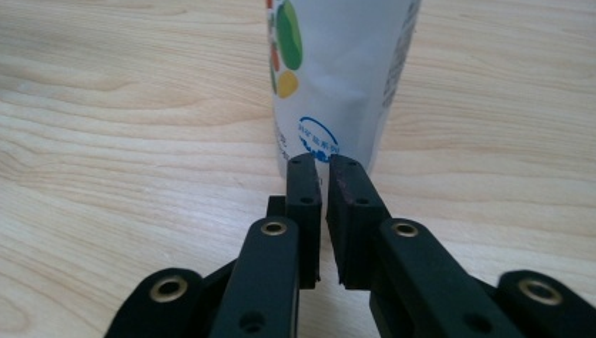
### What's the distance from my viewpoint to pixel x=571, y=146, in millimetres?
166mm

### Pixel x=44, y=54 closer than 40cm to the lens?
Yes

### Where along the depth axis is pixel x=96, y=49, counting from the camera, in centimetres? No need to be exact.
22cm

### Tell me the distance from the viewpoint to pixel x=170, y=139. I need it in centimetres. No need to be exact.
17cm

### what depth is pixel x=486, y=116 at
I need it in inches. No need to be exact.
7in

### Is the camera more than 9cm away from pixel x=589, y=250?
Yes

